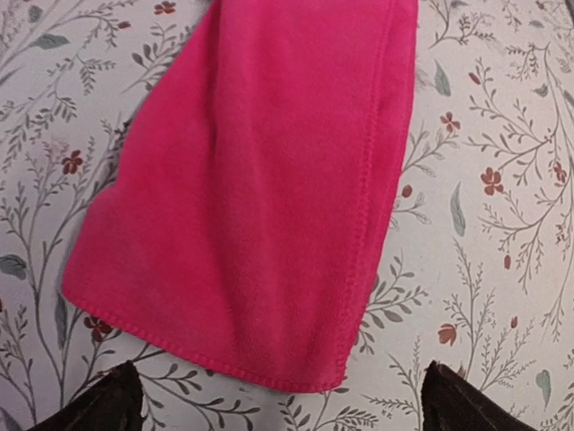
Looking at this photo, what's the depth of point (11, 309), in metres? Point (11, 309) sits about 0.138 metres away.
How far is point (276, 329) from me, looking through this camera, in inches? 5.8 inches.
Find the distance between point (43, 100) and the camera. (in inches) About 6.8 inches from the camera.
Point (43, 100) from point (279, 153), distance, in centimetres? It's about 16.0 centimetres.
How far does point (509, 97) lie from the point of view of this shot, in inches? Roughly 8.2 inches from the viewpoint.
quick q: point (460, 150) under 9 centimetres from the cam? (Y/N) N
